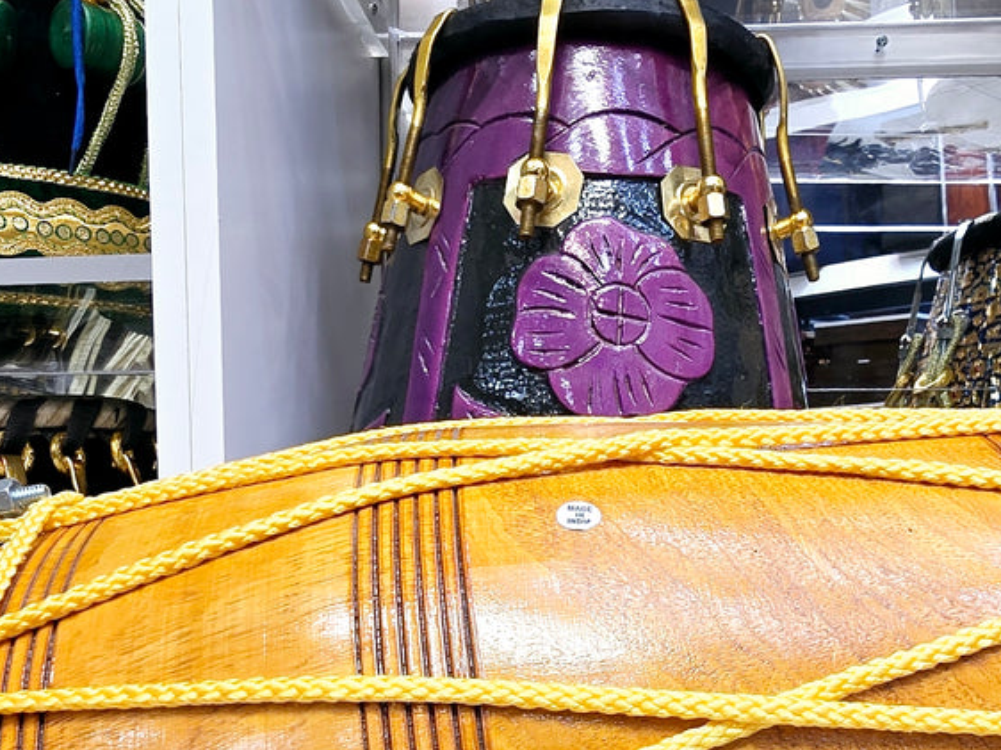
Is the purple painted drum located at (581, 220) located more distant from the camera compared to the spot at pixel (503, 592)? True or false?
true
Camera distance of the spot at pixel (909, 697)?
Estimated at 40.8 cm.
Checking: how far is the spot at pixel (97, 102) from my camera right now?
The camera is 78.1 cm from the spot at pixel (97, 102).
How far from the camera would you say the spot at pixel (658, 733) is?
About 40.1 cm.
